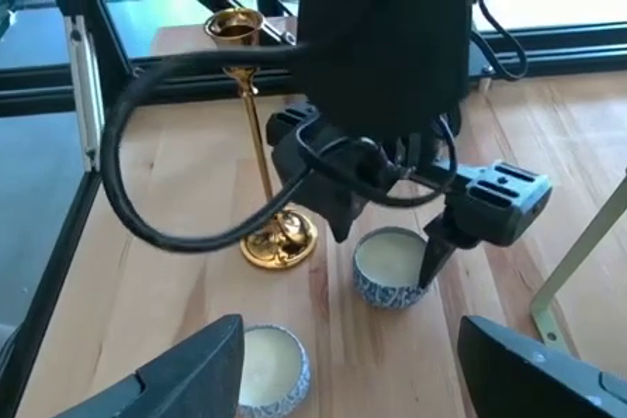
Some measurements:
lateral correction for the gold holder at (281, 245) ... left
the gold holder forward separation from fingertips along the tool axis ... 267 mm
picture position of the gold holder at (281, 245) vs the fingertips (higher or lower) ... higher
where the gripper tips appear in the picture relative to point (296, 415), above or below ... above
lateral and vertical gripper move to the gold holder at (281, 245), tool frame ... left 41 mm / down 72 mm
